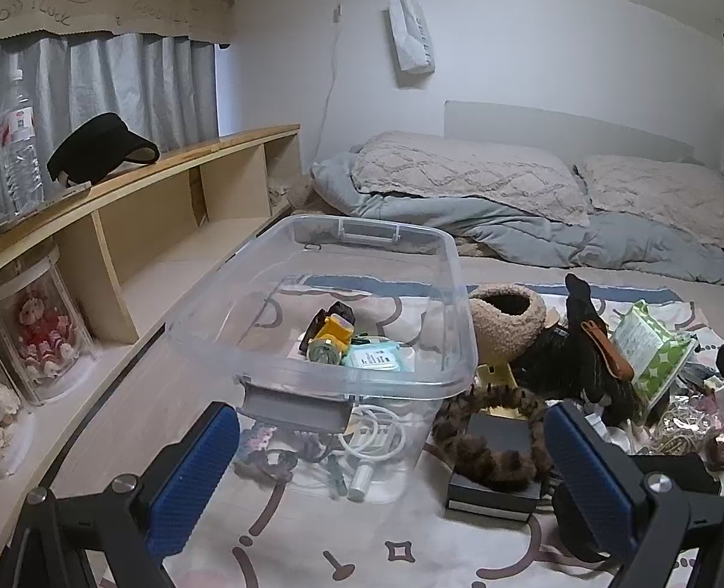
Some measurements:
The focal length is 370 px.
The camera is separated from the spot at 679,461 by 26 cm.
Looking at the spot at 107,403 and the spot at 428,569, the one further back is the spot at 107,403.
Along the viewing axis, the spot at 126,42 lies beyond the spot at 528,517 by 37 cm.
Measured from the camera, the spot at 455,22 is 102 cm away.
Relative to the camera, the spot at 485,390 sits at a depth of 43 cm.
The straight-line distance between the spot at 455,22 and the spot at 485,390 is 127 cm.
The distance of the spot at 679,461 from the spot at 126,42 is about 140 cm.
